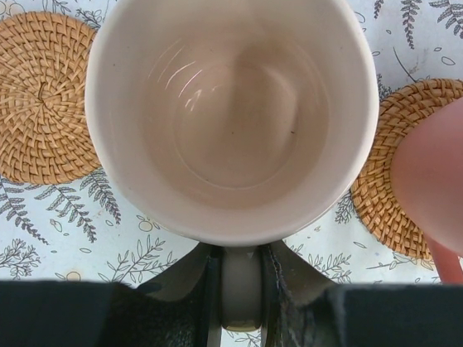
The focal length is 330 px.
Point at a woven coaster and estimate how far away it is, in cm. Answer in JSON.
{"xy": [31, 55], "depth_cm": 18.0}
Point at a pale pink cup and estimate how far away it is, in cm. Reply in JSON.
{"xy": [448, 174], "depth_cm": 11.9}
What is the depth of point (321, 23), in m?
0.103
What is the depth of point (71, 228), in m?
0.195
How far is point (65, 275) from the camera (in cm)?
19.8
